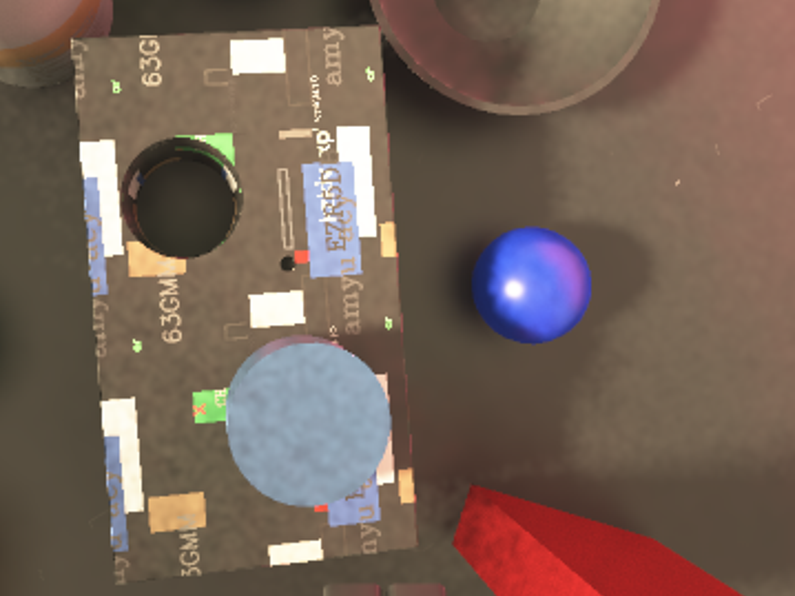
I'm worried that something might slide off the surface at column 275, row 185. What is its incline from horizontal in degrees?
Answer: 0 degrees
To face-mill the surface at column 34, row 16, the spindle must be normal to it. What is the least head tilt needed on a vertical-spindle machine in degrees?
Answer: 90 degrees
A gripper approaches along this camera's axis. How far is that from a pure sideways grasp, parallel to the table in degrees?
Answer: 77 degrees
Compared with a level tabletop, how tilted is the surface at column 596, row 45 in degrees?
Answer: 50 degrees
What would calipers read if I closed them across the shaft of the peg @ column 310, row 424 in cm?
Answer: 4.2 centimeters
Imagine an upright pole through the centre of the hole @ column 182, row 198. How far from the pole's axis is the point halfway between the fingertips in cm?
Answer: 8.1 centimeters
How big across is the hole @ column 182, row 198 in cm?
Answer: 3.3 centimeters
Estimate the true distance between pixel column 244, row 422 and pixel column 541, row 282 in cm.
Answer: 11.2 centimeters
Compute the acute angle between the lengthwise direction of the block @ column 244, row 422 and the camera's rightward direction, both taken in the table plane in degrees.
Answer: 86 degrees
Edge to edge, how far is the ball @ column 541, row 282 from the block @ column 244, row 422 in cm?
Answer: 3.5 centimeters
